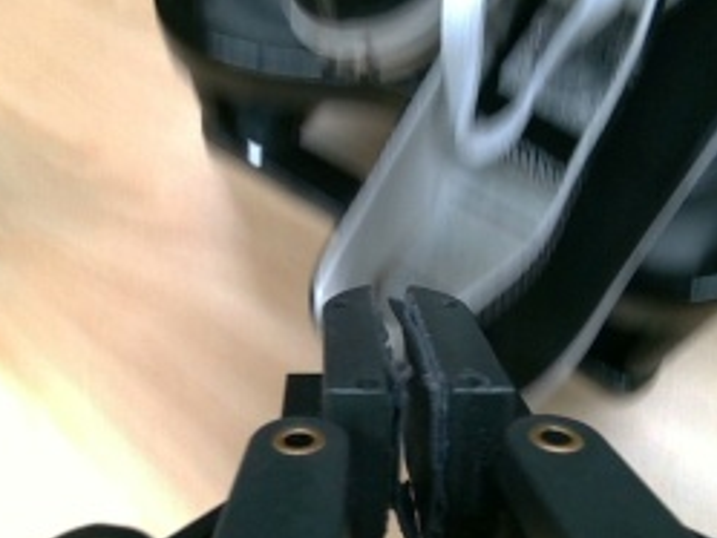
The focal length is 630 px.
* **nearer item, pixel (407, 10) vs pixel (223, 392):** pixel (407, 10)
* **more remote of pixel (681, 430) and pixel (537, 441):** pixel (681, 430)
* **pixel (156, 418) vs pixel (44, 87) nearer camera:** pixel (156, 418)
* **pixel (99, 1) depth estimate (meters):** 0.426
